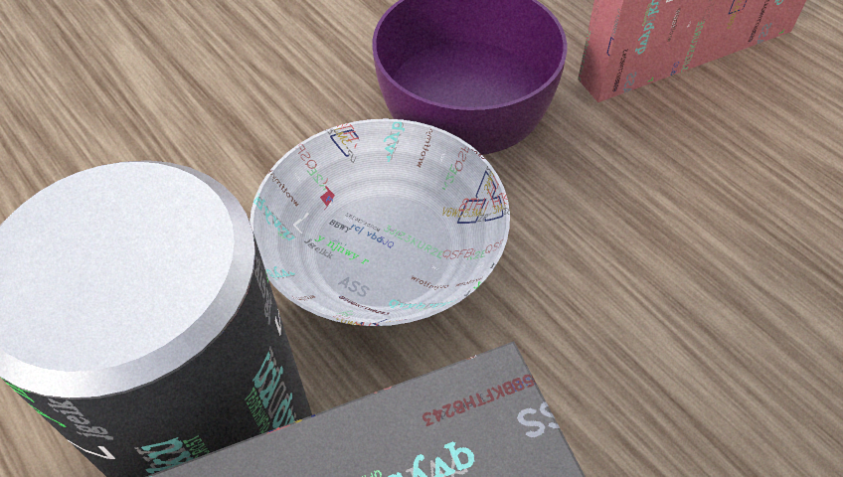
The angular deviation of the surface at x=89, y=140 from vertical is 90 deg.
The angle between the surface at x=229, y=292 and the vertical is 45 deg.
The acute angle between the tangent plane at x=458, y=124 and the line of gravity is 5 deg.
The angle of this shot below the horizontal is 54 deg.
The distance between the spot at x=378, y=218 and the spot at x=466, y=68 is 11 centimeters.
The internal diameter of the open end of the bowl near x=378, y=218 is 10 centimeters.
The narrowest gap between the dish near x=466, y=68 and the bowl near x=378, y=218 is 1 centimeter.
